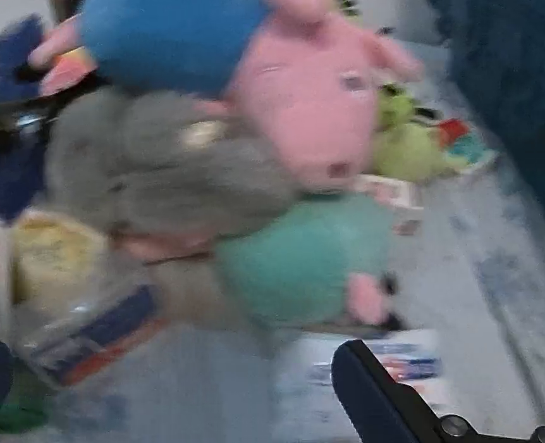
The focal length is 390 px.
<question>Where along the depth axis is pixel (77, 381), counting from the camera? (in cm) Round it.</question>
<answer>20</answer>
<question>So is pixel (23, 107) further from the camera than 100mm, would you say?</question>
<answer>Yep</answer>
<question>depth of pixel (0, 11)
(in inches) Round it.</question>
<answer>23</answer>
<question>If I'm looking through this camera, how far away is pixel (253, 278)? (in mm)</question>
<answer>202</answer>
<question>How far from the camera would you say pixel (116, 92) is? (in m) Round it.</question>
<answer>0.19</answer>
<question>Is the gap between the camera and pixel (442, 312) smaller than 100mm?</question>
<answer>Nope</answer>
